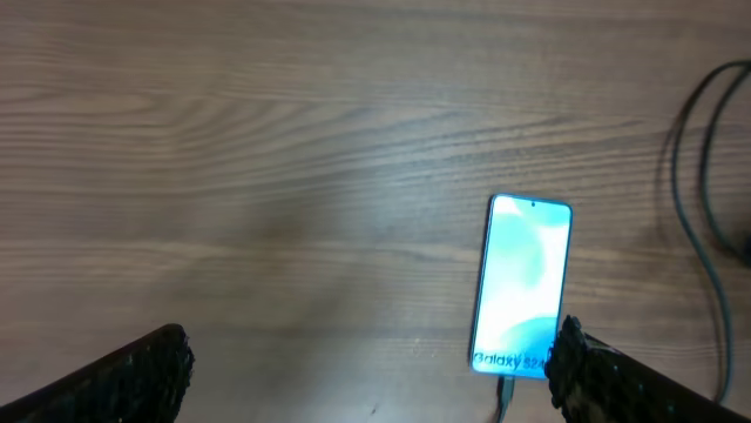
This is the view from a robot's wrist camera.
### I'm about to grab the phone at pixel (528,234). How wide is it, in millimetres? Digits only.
76

